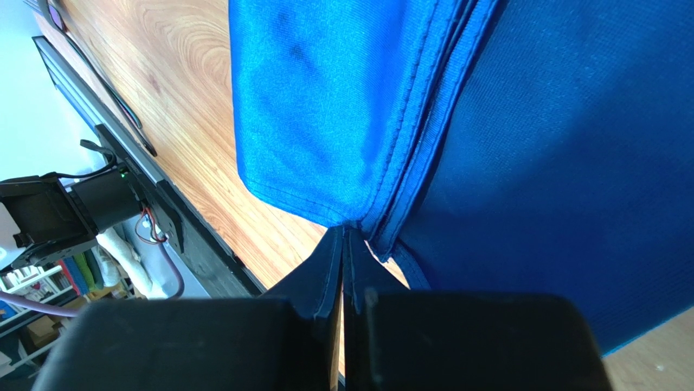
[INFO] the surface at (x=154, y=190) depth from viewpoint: 39.6cm
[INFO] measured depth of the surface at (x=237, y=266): 34.7cm
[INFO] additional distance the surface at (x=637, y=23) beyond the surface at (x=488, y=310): 3.4cm
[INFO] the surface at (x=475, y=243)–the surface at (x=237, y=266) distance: 28.0cm
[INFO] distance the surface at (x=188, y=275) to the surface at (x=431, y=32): 47.9cm
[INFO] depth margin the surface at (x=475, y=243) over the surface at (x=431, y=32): 2.2cm
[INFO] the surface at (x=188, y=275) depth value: 48.0cm
